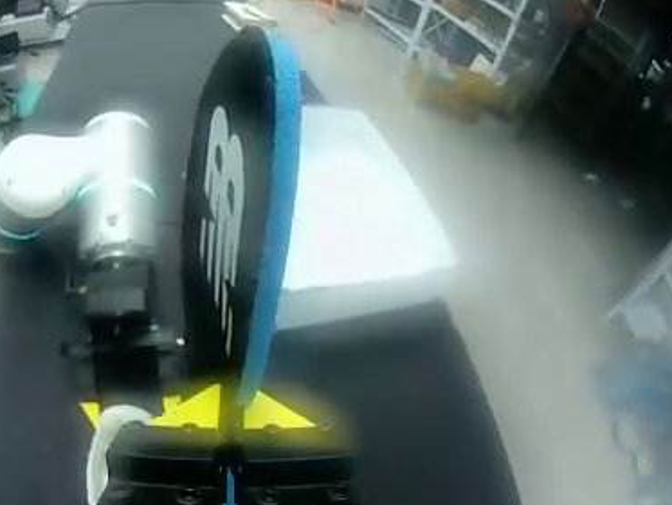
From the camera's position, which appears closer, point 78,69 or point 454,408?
point 454,408

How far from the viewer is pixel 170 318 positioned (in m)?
0.444

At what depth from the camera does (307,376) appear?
0.462 m

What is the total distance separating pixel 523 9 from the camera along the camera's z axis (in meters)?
2.336

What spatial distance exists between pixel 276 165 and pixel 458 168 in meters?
2.664

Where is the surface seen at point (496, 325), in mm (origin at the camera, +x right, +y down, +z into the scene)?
(816, 351, 1760)

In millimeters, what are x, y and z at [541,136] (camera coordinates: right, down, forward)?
(2383, -1233, 3693)

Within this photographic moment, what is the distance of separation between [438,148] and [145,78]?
87.39 inches

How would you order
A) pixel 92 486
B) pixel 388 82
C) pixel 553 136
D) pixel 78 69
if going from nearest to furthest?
pixel 92 486 < pixel 78 69 < pixel 388 82 < pixel 553 136

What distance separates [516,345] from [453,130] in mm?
1820

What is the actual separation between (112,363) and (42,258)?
0.214m

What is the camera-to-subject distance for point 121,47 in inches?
33.03

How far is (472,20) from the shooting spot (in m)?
2.971

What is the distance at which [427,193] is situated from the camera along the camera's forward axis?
7.233 ft

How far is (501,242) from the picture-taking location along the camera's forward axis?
2.172 metres

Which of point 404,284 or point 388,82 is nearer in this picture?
point 404,284

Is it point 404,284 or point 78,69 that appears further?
point 78,69

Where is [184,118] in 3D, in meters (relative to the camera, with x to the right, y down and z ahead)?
(-0.298, -0.277, 0.698)

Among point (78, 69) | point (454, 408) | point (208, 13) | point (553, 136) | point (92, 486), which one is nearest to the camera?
point (92, 486)

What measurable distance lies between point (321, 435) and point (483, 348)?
5.779 ft

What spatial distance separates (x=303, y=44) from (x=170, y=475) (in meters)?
3.693

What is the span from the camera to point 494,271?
1993 mm

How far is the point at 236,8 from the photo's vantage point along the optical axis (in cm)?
111.1
